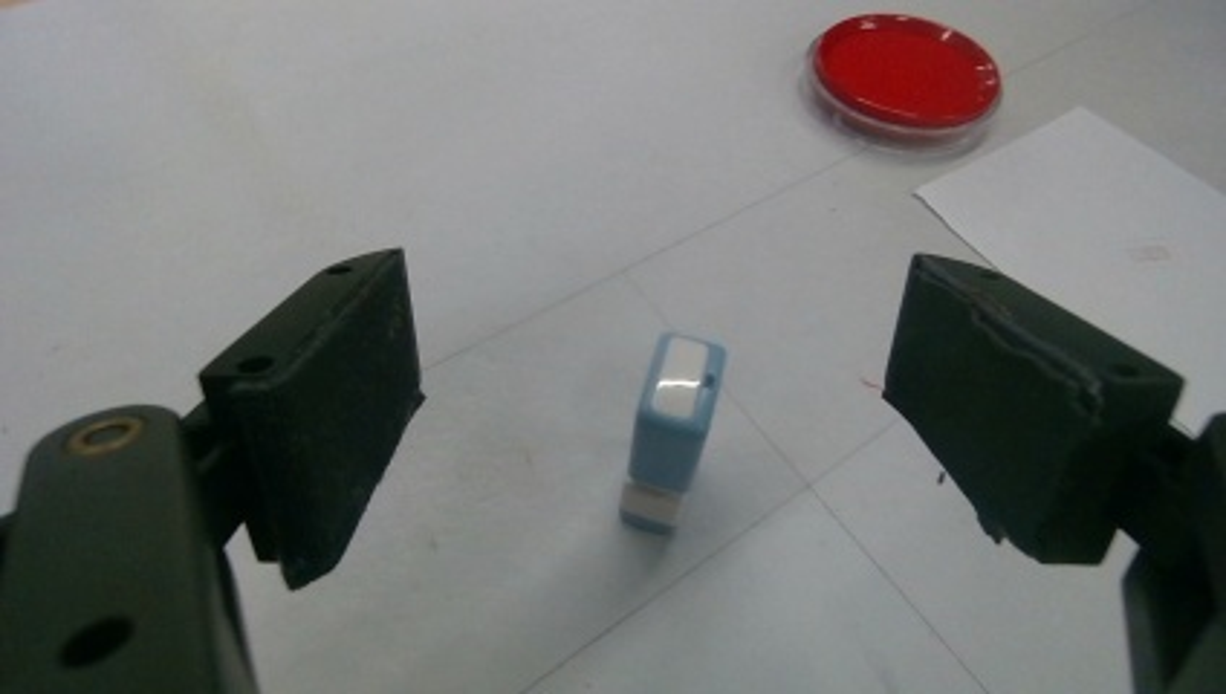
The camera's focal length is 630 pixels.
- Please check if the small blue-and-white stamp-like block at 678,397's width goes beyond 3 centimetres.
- no
